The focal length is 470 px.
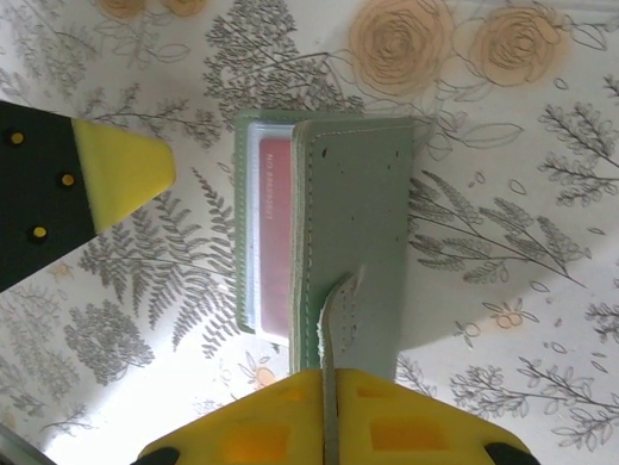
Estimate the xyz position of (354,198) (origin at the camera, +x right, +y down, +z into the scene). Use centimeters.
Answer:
(1.3, -1.0, 13.6)

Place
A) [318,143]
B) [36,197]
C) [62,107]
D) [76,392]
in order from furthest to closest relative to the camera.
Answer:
[76,392]
[62,107]
[36,197]
[318,143]

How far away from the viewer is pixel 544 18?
0.484 ft

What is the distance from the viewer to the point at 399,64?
173 mm

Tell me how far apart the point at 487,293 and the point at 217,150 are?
13.5cm

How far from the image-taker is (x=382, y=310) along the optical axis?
0.559ft

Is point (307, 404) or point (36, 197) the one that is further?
point (36, 197)

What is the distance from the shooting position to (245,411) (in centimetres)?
7.5

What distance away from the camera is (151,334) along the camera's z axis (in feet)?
0.88

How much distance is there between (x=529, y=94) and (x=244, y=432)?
0.464ft

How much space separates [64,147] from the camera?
13.7 cm

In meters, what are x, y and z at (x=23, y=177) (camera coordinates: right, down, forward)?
(-0.081, -0.016, 0.133)

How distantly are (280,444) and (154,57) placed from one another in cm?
20.7

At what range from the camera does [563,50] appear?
147 millimetres

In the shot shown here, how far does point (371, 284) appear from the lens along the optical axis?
6.18 inches

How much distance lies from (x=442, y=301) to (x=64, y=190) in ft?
0.46

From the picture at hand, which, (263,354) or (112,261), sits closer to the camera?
(263,354)
